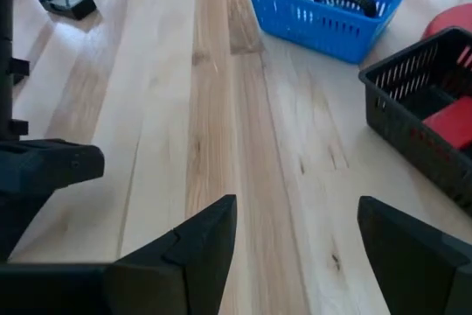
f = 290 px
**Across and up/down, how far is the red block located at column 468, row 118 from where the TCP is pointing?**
You'd go 14.8 cm right and 0.6 cm up.

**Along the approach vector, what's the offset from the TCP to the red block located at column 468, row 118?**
Looks like 13.0 cm.

